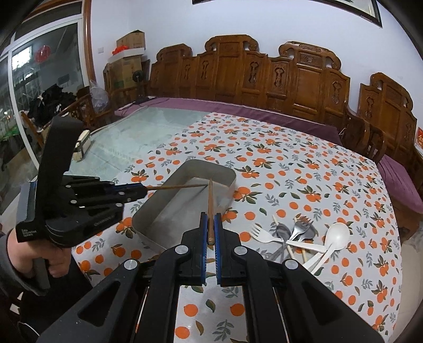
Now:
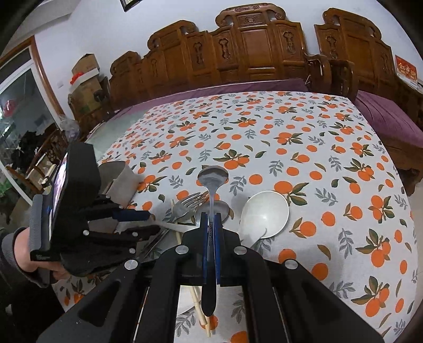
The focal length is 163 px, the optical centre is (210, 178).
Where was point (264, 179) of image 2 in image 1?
[331, 214]
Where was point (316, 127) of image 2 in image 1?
[356, 183]
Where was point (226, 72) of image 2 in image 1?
[273, 99]
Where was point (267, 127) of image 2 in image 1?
[327, 174]
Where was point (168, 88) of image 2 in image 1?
[212, 94]
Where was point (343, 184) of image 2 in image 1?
[369, 227]
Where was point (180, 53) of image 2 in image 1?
[235, 66]
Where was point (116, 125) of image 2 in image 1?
[167, 115]
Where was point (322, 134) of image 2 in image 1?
[359, 190]
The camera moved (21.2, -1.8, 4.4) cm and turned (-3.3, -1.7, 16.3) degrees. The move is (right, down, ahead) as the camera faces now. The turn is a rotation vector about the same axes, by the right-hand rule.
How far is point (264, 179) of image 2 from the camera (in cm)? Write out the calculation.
In image 1: (331, 214)
Lens distortion: too large to triangulate
Depth: about 23.9 cm
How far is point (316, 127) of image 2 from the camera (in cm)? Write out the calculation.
In image 1: (356, 183)
Lens distortion: too large to triangulate
Depth: about 29.5 cm
